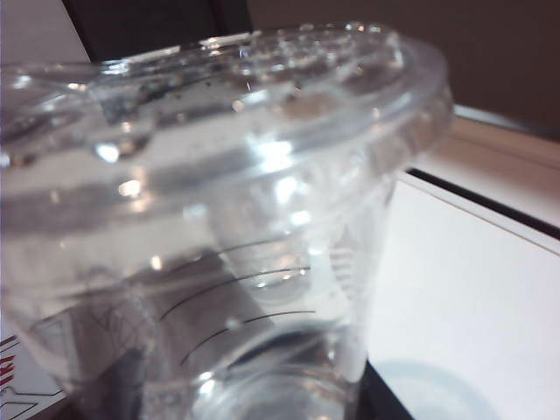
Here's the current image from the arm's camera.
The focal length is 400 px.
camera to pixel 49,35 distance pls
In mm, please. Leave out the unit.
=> 2308
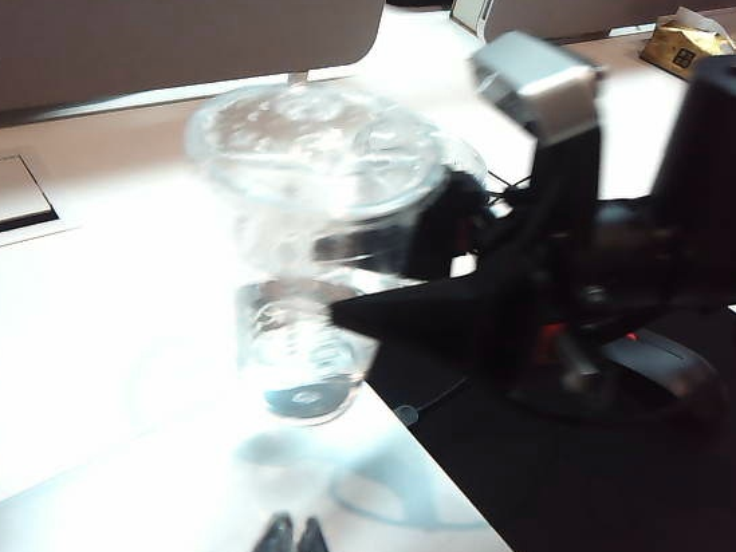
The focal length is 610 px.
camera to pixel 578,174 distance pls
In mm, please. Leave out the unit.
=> 249
